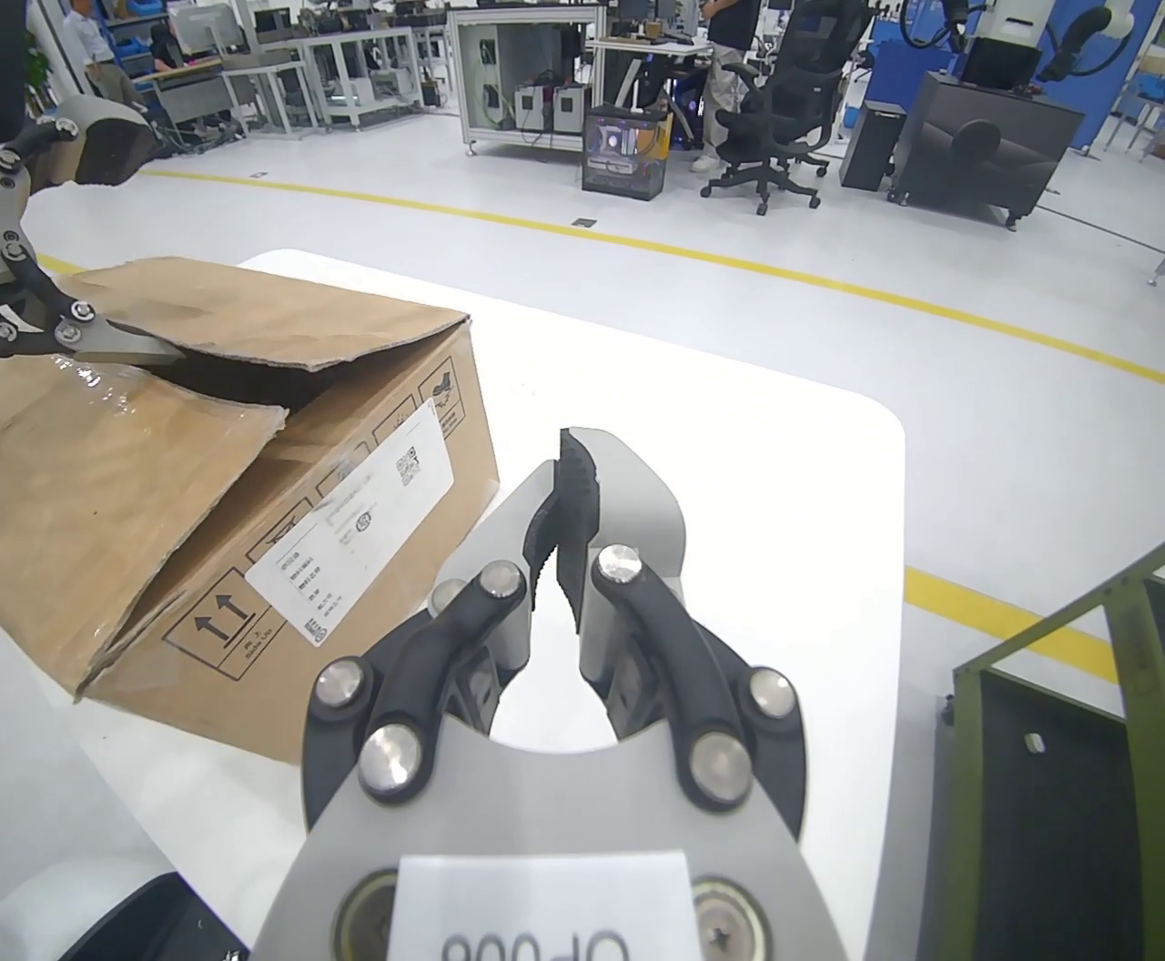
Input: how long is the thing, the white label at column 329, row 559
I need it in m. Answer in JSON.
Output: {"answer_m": 0.123}
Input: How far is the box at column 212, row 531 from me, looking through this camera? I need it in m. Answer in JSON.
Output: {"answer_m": 0.167}
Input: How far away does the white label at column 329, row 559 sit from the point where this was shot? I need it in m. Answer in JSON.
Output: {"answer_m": 0.213}
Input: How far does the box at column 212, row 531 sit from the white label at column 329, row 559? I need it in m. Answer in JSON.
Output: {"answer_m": 0.055}
